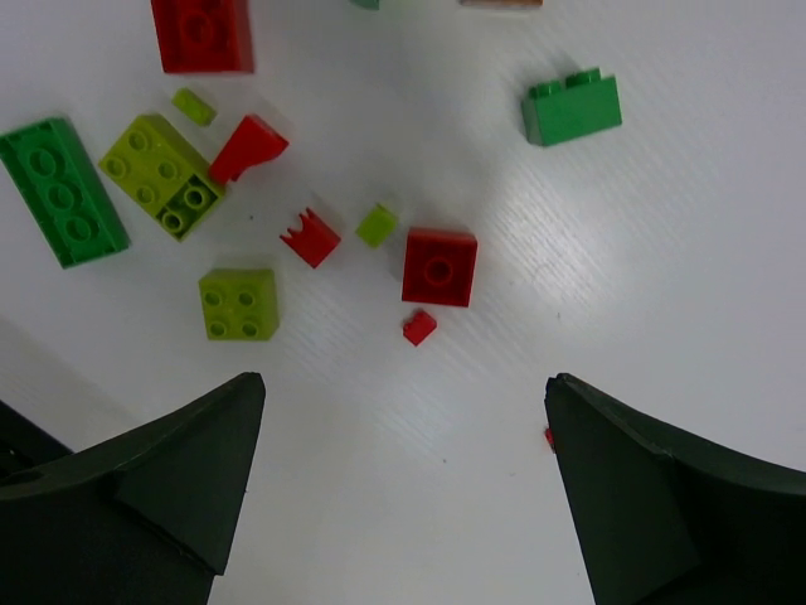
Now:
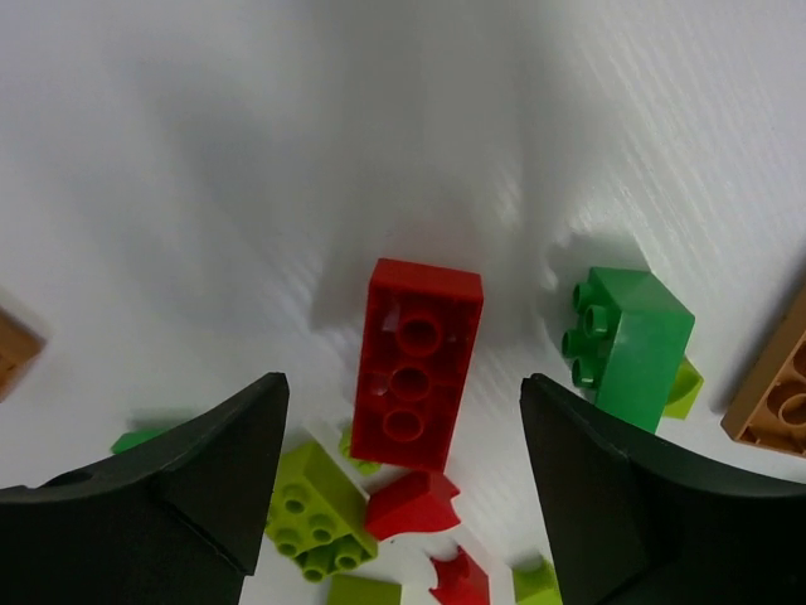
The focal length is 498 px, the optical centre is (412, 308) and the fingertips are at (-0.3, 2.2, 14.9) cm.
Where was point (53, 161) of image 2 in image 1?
out of view
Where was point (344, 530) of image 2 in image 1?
[189, 170]
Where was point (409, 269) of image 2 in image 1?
out of view
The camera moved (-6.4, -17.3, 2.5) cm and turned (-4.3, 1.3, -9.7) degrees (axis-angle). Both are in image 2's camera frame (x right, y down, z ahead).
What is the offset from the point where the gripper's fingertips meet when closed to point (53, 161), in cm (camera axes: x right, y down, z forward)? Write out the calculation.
Same point in image 1: out of view, so can't triangulate
Depth ≈ 14.8 cm
Right of the camera = (x - centre x) × depth / focal length = (53 - 412) × 14.8 / 498 = -10.7 cm
Down from the camera = (y - centre y) × depth / focal length = (161 - 308) × 14.8 / 498 = -4.4 cm
Offset = (right, down, depth) - fingertips = (-10.7, -4.4, 14.8) - (-0.3, 2.2, 14.9) = (-10.4, -6.6, -0.1) cm
Would the fingertips close on that exact spot? no
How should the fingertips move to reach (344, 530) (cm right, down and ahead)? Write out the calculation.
Same point in image 1: (189, 170)
Lens distortion: small
Corrected for the turn = (189, 170) rotated by (4.3, -1.3, 9.7) degrees = (200, 89)
Shift in y = 89 - 530 = -441 px
Pixels from centre = 89 - 308 = -219 px
Depth = (focal length × move down - pixels from centre × move ahead) / shift = (498 × (-17.3) - (-219) × 2.5) / (-441) = (-8615.4 - (-547.5)) / (-441) = -8067.9 / (-441) = 18.3 cm
Right of the camera = (x - centre x) × depth / focal length = (344 - 412) × 18.3 / 498 = -2.5 cm
Down from the camera = (y - centre y) × depth / focal length = (530 - 308) × 18.3 / 498 = 8.2 cm
Offset = (right, down, depth) - fingertips = (-2.5, 8.2, 18.3) - (-0.3, 2.2, 14.9) = (-2.2, 6.0, 3.4) cm
Would the fingertips close on that exact spot? no
